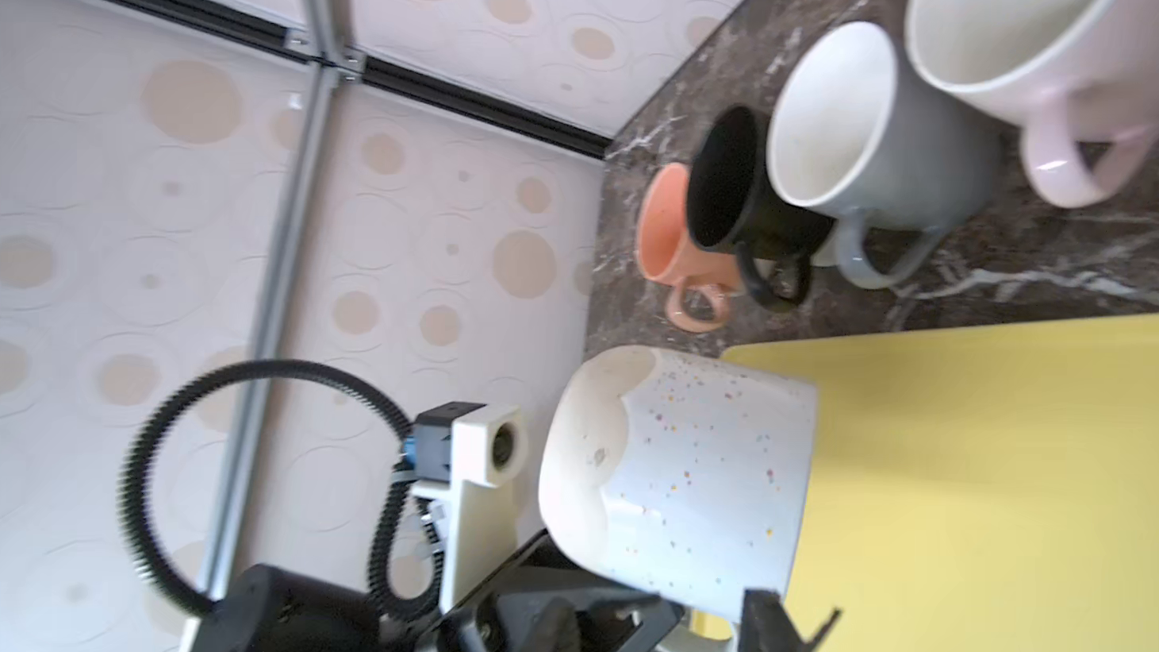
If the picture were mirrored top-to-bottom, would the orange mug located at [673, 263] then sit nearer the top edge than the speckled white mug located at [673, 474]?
No.
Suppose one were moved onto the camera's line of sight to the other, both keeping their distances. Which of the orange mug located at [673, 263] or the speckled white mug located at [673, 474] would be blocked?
The orange mug.
